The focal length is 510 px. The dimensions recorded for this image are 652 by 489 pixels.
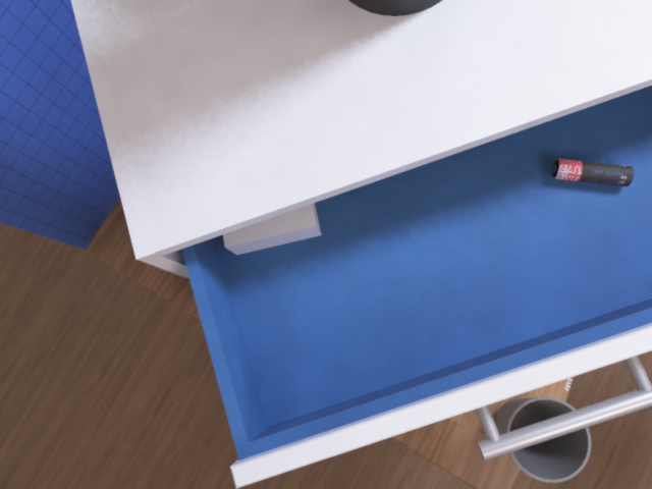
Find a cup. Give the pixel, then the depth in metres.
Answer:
(549, 453), 0.625 metres

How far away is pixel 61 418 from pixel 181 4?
1372 mm

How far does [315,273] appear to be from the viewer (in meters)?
0.37

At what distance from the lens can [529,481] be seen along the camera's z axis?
1239 millimetres

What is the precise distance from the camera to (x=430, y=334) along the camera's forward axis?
1.174 feet

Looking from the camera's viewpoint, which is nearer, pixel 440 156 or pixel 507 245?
pixel 440 156

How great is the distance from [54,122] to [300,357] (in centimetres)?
51.5

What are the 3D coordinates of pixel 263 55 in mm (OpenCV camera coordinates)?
(-39, -118, 317)

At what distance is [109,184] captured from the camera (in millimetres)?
838

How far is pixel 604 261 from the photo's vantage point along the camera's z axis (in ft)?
1.17

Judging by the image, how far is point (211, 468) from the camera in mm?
1317

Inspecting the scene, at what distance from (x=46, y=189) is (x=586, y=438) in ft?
2.49

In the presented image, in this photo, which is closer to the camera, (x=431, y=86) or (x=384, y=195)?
(x=431, y=86)

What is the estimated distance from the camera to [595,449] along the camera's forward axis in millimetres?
1238

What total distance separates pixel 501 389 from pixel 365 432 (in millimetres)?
79

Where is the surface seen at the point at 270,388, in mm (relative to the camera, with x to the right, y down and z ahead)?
(-39, 102, 361)

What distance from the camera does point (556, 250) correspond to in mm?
360

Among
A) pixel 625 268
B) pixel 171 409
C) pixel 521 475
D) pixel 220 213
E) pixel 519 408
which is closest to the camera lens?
pixel 220 213

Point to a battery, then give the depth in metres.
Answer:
(593, 172), 0.354 metres
